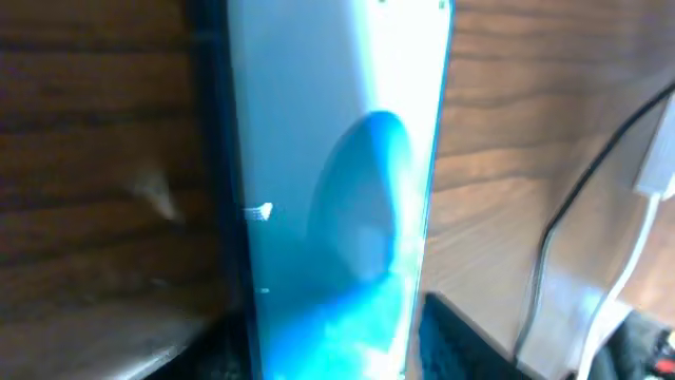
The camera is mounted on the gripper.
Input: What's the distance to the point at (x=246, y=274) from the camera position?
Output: 0.083 meters
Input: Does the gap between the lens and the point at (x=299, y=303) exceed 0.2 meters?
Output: no
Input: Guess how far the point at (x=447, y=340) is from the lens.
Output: 0.068 meters
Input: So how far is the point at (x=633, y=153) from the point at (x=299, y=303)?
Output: 0.333 meters
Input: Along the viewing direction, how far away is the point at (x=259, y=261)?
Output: 0.080 meters
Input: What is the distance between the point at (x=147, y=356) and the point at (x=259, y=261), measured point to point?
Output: 0.036 meters
